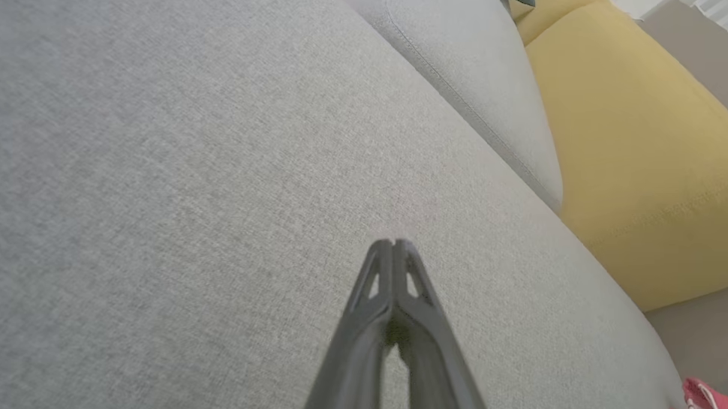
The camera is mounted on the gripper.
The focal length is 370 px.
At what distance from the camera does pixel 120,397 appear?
0.121m

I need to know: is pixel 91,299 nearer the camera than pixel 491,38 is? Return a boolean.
true

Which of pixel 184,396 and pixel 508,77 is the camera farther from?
pixel 508,77

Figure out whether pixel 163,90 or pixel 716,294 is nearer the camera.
pixel 163,90

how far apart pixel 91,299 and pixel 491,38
0.920m

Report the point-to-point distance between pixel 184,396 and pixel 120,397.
0.020m

